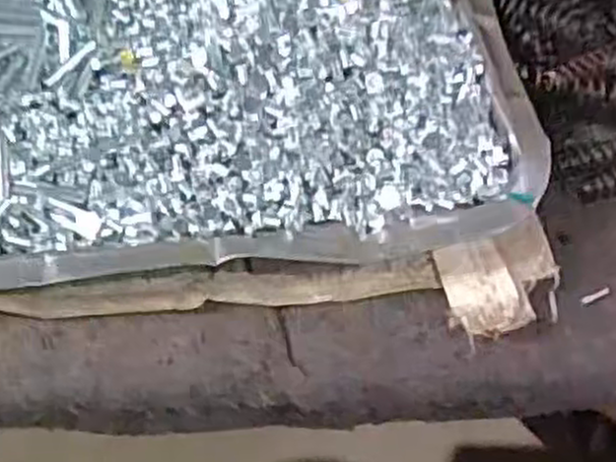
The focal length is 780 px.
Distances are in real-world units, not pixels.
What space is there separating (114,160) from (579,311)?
194 mm

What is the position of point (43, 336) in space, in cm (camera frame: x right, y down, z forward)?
(-10.2, 4.1, 29.0)

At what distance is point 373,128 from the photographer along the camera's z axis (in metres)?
0.318

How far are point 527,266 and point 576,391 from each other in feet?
0.172

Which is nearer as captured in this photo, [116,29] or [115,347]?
[115,347]

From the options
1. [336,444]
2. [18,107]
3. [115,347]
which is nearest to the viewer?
[115,347]

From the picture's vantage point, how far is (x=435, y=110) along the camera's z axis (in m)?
0.326

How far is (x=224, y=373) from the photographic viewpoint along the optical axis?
29.2 cm

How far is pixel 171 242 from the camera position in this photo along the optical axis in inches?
11.62

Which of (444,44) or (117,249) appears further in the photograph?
(444,44)

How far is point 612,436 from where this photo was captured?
2.813 ft

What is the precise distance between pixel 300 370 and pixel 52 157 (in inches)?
5.13

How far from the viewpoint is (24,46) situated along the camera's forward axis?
13.22 inches

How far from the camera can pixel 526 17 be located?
14.18 inches

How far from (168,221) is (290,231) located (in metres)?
0.047

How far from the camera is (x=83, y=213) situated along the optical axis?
304mm

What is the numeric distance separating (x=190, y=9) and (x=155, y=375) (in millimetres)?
161

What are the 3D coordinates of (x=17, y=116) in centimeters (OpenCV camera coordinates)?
(-11.9, -4.6, 31.7)

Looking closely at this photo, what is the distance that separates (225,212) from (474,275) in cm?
10.2

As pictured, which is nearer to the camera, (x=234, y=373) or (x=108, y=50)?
(x=234, y=373)

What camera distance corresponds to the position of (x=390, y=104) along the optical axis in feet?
1.060

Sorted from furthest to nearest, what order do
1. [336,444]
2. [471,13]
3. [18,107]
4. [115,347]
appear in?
[336,444]
[471,13]
[18,107]
[115,347]

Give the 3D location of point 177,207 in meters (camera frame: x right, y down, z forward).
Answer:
(-0.051, -0.009, 0.302)
